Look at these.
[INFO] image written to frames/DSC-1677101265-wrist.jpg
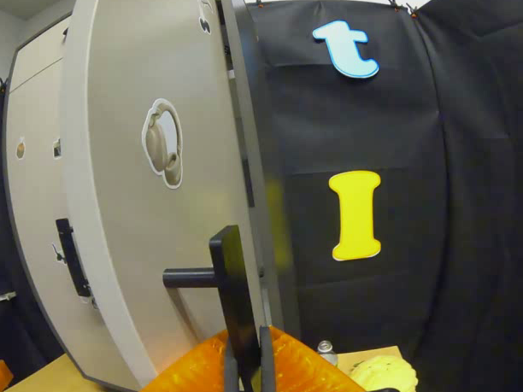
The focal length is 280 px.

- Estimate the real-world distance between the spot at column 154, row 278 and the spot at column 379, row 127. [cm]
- 72.7 cm
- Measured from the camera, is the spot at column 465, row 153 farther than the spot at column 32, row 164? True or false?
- true
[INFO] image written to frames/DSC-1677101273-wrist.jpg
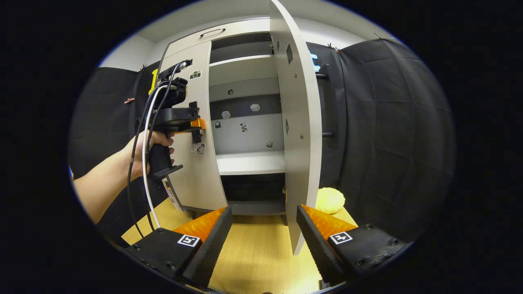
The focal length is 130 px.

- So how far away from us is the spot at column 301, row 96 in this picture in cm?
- 14.0 cm
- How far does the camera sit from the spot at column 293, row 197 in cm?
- 26.7 cm
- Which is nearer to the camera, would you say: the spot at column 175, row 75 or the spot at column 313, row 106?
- the spot at column 313, row 106
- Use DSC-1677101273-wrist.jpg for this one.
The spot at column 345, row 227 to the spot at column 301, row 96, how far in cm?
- 16.3 cm
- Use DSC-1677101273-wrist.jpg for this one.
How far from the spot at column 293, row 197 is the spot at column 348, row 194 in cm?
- 82.2 cm
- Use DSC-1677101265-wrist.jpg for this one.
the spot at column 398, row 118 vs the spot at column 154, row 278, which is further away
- the spot at column 398, row 118
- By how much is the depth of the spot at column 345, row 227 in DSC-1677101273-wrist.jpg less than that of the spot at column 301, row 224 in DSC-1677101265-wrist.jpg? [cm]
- 58.2 cm
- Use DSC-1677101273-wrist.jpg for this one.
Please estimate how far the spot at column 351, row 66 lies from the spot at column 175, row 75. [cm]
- 108.2 cm
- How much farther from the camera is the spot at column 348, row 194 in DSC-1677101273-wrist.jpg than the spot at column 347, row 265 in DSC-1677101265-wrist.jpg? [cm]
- 11.2 cm
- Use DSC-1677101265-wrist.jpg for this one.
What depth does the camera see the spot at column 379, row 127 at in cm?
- 67.7 cm
